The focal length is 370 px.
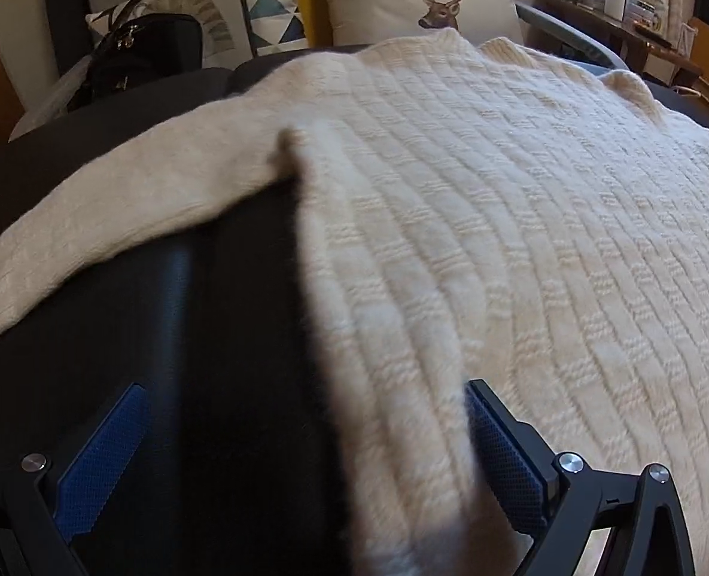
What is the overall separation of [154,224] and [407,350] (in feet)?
0.502

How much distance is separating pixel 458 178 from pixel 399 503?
16.6cm

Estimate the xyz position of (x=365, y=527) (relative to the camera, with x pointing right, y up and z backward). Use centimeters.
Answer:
(0.6, -6.7, -8.8)

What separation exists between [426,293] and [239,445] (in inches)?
3.66

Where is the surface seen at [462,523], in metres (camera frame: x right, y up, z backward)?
(0.034, -0.067, -0.087)

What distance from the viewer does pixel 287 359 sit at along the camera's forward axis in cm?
14.8

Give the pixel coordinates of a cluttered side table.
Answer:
(614, 26)

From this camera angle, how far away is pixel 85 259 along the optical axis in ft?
0.548

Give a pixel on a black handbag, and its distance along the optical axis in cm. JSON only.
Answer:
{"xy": [144, 53], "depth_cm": 51.2}

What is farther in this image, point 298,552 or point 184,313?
point 184,313

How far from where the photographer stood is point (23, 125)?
1.316 ft

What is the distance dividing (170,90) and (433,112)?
294 mm

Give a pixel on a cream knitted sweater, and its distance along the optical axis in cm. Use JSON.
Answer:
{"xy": [515, 237], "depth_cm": 16.6}

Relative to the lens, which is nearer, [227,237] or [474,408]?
[474,408]

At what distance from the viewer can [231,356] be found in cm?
15.0

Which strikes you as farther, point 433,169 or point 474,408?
point 433,169

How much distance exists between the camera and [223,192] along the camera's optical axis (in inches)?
7.83

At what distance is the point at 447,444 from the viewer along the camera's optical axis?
0.325 ft

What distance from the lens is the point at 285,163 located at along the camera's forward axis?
0.671 feet

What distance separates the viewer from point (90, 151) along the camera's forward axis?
0.878 feet
